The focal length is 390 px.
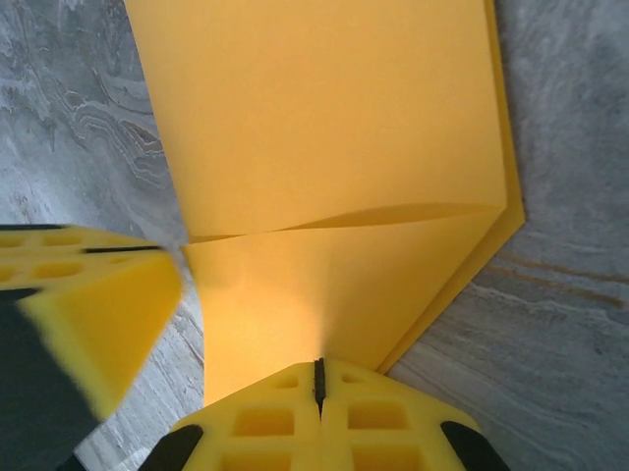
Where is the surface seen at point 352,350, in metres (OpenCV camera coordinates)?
(0.008, 0.026, 0.087)

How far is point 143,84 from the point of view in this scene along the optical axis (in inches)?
4.60

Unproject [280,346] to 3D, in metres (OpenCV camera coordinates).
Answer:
(-0.009, 0.030, 0.102)

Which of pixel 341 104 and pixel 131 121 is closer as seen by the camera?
pixel 341 104

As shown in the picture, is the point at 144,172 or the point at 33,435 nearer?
the point at 33,435

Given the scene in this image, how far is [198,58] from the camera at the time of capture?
0.315ft

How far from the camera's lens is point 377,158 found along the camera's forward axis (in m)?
0.071

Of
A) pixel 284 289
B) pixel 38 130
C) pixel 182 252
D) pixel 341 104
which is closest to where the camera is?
pixel 341 104

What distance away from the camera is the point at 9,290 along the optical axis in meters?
0.078

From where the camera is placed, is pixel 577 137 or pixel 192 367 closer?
pixel 577 137

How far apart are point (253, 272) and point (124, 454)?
0.201 metres

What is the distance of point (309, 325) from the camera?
9.3cm

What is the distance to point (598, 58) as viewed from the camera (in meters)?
0.049

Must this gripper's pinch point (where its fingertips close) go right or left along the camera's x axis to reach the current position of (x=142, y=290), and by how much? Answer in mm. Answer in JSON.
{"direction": "left", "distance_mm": 45}

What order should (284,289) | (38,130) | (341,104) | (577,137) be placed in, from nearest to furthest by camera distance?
1. (577,137)
2. (341,104)
3. (284,289)
4. (38,130)

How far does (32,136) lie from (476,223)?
22.1 cm

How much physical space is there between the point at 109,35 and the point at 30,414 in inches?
4.38

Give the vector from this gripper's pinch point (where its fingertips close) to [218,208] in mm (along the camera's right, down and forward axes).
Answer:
(-28, -43, 12)

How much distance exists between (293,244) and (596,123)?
0.060 metres

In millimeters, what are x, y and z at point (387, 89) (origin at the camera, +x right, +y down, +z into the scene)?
(12, -25, 66)

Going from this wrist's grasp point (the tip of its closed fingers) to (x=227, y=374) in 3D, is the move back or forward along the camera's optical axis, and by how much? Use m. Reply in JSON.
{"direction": "forward", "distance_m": 0.031}

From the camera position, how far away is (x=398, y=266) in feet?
0.239

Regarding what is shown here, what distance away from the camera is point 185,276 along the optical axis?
129 millimetres

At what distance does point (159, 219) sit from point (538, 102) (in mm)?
115

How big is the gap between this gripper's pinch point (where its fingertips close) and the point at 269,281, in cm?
2.7

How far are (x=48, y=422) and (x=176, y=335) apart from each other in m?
0.061

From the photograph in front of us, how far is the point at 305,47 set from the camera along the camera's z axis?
0.075 m
